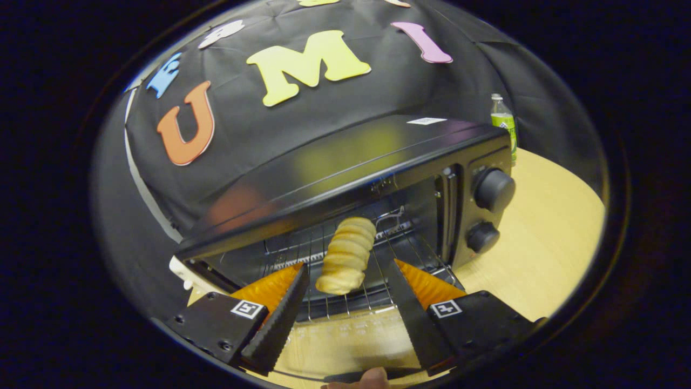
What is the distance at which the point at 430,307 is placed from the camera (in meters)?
0.062

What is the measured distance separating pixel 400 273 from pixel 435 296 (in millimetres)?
40

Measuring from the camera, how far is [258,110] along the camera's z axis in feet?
1.316

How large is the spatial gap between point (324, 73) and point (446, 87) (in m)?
0.453

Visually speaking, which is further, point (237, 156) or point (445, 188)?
point (237, 156)

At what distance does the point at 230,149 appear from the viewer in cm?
42.5

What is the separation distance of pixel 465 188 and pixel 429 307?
90 mm

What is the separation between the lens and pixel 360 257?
0.153 m

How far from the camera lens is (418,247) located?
20.7 centimetres

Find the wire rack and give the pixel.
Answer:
(318, 254)

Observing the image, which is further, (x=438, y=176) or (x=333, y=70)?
(x=333, y=70)

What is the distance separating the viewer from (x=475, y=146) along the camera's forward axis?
0.085 metres

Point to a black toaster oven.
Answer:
(345, 161)

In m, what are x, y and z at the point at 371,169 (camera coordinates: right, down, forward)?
(0.012, -0.018, 0.099)

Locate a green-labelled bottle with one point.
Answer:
(505,122)

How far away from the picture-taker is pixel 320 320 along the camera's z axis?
0.165 metres

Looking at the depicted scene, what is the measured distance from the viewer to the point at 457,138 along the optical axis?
0.309 feet

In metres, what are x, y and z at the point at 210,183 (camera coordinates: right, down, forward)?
(-0.474, -0.053, 0.443)

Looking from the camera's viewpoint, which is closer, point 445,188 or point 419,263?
point 445,188

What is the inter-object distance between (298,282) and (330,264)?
0.042 metres
